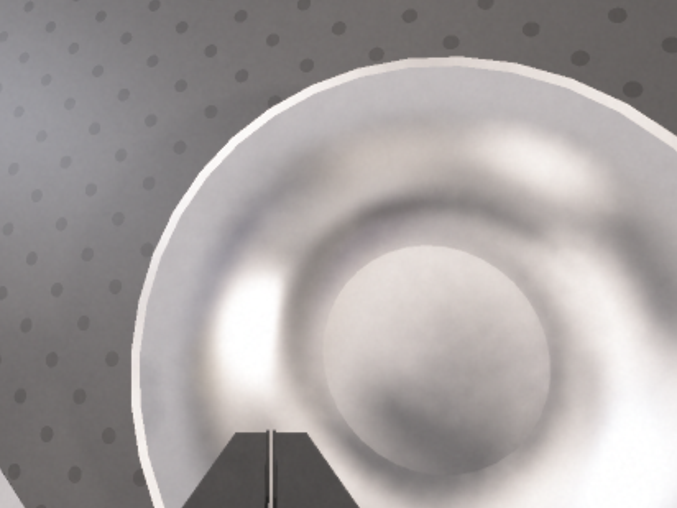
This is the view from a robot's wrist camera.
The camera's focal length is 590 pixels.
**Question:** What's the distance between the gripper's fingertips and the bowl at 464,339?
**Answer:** approx. 9.5 centimeters

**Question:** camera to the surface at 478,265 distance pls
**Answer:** approx. 20.0 centimeters

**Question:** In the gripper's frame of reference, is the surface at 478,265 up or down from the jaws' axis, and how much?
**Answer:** 2.1 centimeters up

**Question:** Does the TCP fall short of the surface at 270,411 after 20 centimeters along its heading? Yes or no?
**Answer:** no

